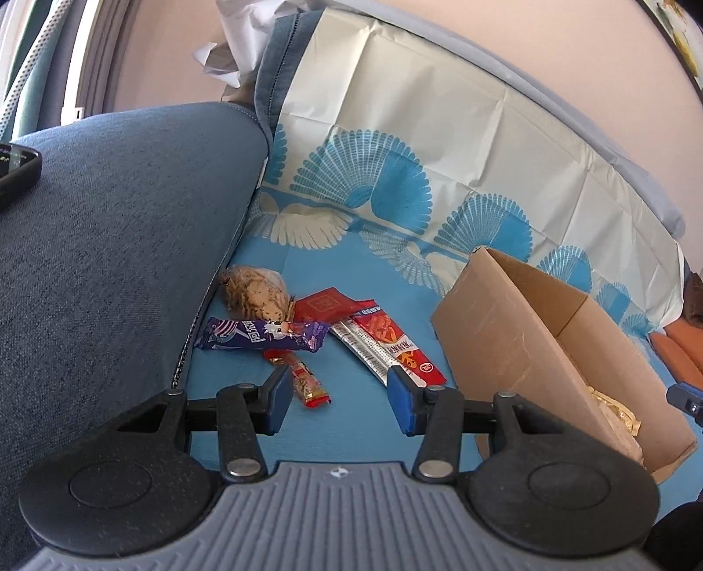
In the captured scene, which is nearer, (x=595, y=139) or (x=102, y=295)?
(x=102, y=295)

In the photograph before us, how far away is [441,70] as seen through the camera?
50.0 cm

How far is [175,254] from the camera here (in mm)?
167

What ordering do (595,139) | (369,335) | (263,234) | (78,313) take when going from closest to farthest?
1. (78,313)
2. (369,335)
3. (263,234)
4. (595,139)

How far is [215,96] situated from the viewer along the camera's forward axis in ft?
2.048

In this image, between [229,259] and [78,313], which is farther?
[229,259]

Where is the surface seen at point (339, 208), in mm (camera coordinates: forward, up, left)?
(555, 149, 4)

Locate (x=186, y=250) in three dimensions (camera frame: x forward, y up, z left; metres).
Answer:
(0.184, 0.027, 0.095)

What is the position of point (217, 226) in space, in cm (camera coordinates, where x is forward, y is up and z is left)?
(26.0, 5.7, 10.5)

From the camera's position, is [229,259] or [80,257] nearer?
[80,257]

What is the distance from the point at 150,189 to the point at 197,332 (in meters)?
0.155

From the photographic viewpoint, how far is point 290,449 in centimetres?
22.3

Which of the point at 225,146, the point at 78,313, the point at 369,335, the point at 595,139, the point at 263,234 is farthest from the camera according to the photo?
the point at 595,139

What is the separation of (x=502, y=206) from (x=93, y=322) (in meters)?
0.709

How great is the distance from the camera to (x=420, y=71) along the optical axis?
0.496 m

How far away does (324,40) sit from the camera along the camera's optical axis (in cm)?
45.3

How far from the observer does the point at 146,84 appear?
1.897 feet

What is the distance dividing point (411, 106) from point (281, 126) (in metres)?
0.239

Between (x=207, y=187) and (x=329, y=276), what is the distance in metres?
0.238

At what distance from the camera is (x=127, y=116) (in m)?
0.200

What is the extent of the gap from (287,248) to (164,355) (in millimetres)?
320

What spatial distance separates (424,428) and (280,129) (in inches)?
21.07

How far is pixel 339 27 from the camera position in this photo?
447mm
